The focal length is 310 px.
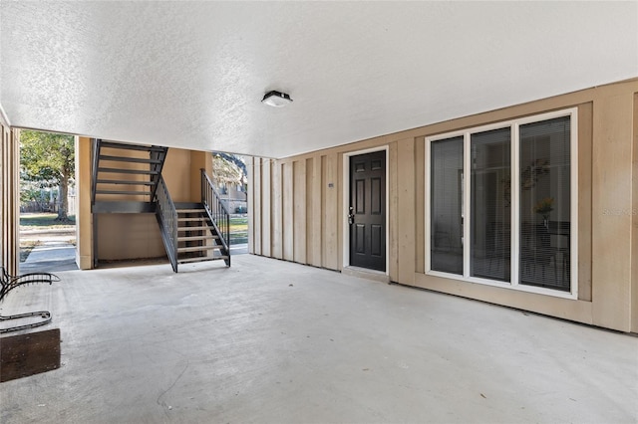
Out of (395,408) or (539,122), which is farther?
(539,122)

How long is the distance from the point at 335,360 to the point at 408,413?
0.74 metres

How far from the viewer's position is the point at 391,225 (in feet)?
16.7

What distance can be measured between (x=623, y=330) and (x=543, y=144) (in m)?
2.05

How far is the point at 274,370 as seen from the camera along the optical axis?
7.54ft

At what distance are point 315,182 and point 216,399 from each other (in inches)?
193

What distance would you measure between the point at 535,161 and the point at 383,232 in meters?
2.43

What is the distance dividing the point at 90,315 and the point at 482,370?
402 cm

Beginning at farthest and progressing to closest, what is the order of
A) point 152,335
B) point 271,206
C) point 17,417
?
point 271,206 > point 152,335 > point 17,417

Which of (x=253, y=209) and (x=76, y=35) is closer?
(x=76, y=35)

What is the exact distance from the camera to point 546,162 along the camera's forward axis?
3518mm

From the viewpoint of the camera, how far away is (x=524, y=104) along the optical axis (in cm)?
361

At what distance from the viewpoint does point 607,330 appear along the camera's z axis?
121 inches

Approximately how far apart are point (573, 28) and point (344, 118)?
257cm

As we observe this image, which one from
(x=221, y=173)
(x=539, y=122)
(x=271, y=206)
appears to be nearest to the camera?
(x=539, y=122)

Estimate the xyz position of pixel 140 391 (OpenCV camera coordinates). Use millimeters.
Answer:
(-1178, 1185, 2021)

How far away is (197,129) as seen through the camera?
4.72 m

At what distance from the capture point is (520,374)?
2240mm

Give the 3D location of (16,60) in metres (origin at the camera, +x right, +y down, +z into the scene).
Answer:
(-2.47, -1.24, 2.51)

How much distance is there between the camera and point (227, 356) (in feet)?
8.28

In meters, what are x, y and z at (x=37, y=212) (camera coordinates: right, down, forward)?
(-14.69, 0.03, 16.02)

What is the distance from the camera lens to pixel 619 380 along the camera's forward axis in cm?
218

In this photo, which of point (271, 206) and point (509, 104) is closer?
point (509, 104)
